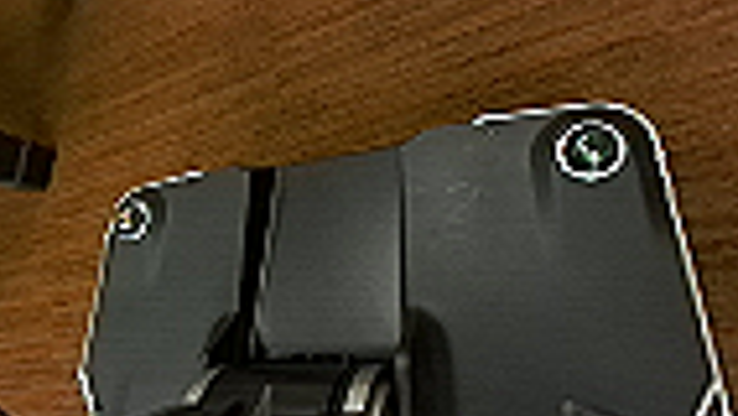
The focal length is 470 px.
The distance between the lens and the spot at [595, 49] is 67.9 cm.
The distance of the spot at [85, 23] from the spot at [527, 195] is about 111.5 cm.
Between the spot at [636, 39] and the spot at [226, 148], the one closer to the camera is the spot at [636, 39].
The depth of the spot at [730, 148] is 59.4 cm.
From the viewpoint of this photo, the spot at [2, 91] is 112.5 cm away.
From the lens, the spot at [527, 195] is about 44.1 cm away.
